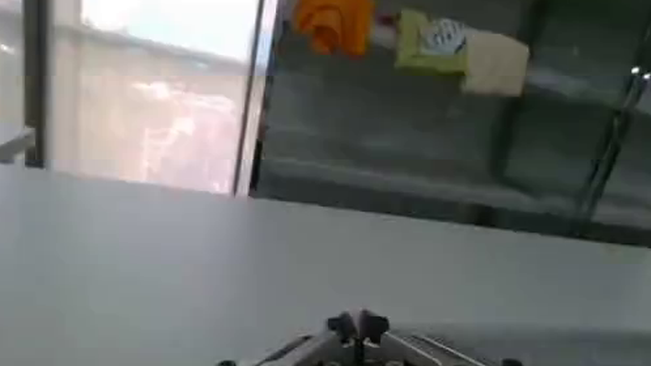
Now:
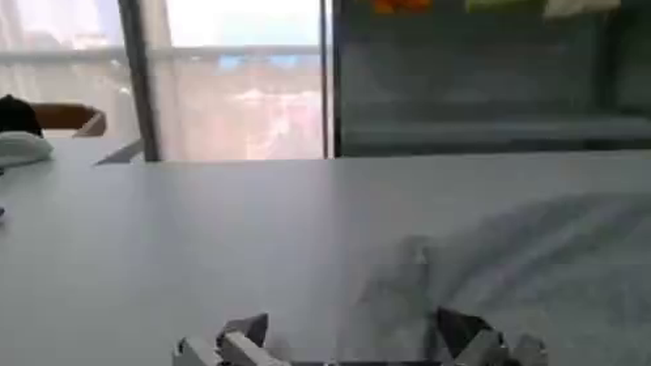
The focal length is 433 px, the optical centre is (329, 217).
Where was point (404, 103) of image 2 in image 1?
[322, 138]
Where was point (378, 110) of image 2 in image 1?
[297, 140]
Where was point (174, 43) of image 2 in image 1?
[84, 22]
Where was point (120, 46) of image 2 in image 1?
[15, 3]
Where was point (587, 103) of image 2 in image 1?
[482, 171]
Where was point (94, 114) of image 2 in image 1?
out of view
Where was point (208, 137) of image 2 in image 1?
[107, 130]
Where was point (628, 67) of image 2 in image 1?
[517, 146]
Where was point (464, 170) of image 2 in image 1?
[388, 234]
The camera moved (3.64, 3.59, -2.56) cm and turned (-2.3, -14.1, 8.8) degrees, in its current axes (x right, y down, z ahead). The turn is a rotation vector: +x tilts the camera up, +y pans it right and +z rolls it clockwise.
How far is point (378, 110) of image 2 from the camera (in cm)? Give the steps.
In image 1: (297, 140)
Lens distortion: small
With the camera's turn undone = (297, 140) rotated by (2.3, 14.1, -8.8) degrees = (391, 119)
Parallax in x = 391 − 378 = 13 px
Pixels from centre = 391 − 329 = 62 px
Depth = (focal length × move right − pixels from centre × move ahead) ÷ parallax = (433 × 3.64 − 62 × (-2.56)) ÷ 13 = (1576.12 − (-158.72)) ÷ 13 = 1734.84 ÷ 13 = 133.4 cm
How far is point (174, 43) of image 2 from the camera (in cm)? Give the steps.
In image 1: (84, 22)
Lens distortion: small
With the camera's turn undone = (84, 22) rotated by (2.3, 14.1, -8.8) degrees = (182, 51)
Parallax in x = 182 − 174 = 8 px, too small to triangulate
Depth by eye ≈ 157.4 cm
